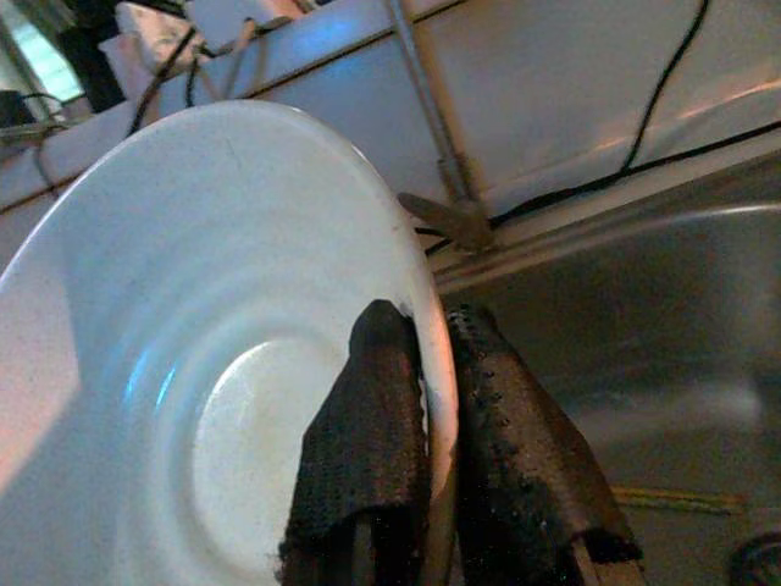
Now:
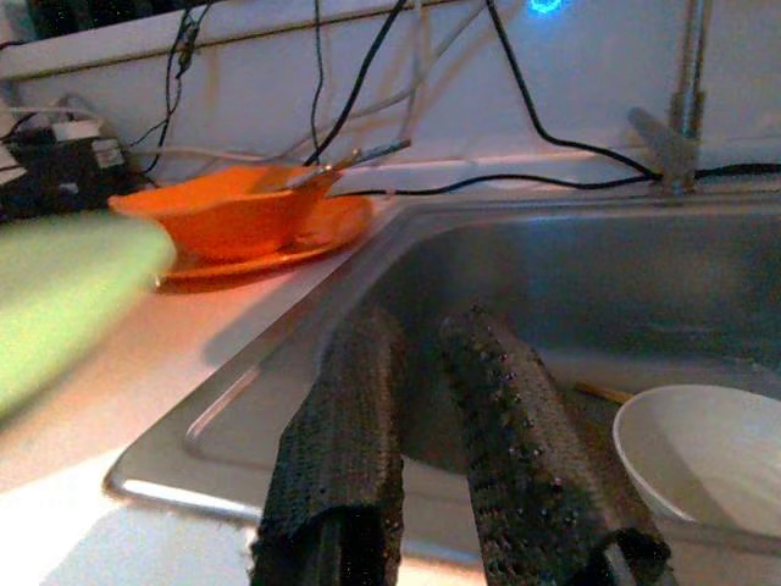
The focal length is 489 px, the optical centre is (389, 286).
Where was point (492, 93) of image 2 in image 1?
hidden
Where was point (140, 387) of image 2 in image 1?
out of view
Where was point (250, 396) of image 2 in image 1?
out of view
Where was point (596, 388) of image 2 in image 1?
hidden
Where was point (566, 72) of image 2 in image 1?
hidden
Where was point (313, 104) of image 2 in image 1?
hidden
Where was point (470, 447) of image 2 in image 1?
on the gripper
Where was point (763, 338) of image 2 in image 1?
[611, 367]
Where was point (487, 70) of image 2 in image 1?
hidden
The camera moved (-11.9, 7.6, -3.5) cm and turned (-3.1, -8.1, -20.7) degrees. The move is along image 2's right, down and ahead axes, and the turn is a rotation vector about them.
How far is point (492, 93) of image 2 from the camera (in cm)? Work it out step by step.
Same point in image 1: hidden, so can't triangulate
Estimated depth ≈ 51.2 cm
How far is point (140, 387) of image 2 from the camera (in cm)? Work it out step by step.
Same point in image 1: out of view, so can't triangulate
Estimated depth ≈ 24.3 cm
